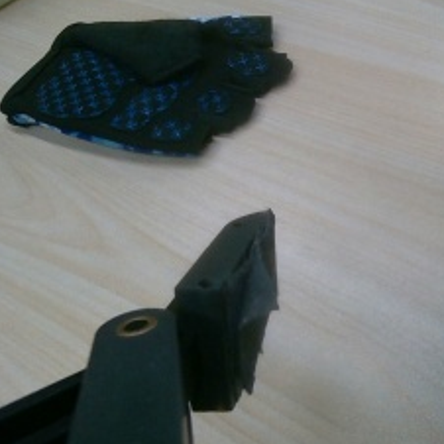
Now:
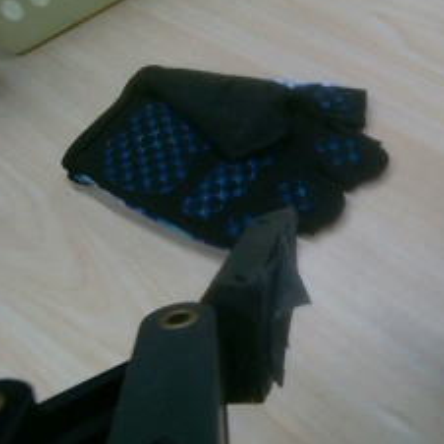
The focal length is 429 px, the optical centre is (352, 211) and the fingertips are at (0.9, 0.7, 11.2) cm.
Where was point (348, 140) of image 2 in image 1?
[257, 55]
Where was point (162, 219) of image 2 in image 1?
[94, 136]
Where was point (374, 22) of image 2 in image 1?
out of view
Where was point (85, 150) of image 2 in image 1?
[20, 94]
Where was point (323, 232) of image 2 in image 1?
[239, 129]
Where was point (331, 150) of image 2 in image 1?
[241, 64]
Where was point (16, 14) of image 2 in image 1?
out of view
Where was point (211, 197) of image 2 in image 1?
[137, 113]
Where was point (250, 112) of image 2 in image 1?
[166, 45]
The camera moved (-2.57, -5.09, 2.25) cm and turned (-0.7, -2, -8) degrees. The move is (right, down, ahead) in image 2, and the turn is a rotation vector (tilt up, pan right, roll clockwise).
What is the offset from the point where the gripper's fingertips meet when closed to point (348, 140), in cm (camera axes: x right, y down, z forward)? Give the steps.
Match in image 1: (257, 55)
Lens distortion: small
Corrected for the turn = (257, 55) rotated by (0.7, 2, 8) degrees = (295, 39)
Disparity in y = 39 − 140 = -101 px
Pixels from centre = 39 − 211 = -172 px
Depth = (focal length × move down − pixels from centre × move ahead) / disparity = (429 × (-5.09) − (-172) × 2.25) / (-101) = (-2183.61 − (-387)) / (-101) = -1796.61 / (-101) = 17.8 cm
Right of the camera = (x − centre x) × depth / focal length = (348 − 352) × 17.8 / 429 = -0.2 cm
Down from the camera = (y − centre y) × depth / focal length = (140 − 211) × 17.8 / 429 = -2.9 cm
From the fingertips = (right, down, depth) − fingertips = (-0.2, -2.9, 17.8) − (0.9, 0.7, 11.2) = (-1.1, -3.6, 6.6) cm
Is that point where the fingertips would close? no
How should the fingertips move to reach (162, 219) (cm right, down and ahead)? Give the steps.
Match in image 1: (94, 136)
Lens distortion: small
Corrected for the turn = (94, 136) rotated by (0.7, 2, 8) degrees = (126, 99)
Disparity in y = 99 − 219 = -120 px
Pixels from centre = 99 − 211 = -112 px
Depth = (focal length × move down − pixels from centre × move ahead) / disparity = (429 × (-5.09) − (-112) × 2.25) / (-120) = (-2183.61 − (-252)) / (-120) = -1931.61 / (-120) = 16.1 cm
Right of the camera = (x − centre x) × depth / focal length = (162 − 352) × 16.1 / 429 = -7.1 cm
Down from the camera = (y − centre y) × depth / focal length = (219 − 211) × 16.1 / 429 = 0.3 cm
From the fingertips = (right, down, depth) − fingertips = (-7.1, 0.3, 16.1) − (0.9, 0.7, 11.2) = (-8.0, -0.4, 4.9) cm
Is that point where the fingertips would close? no
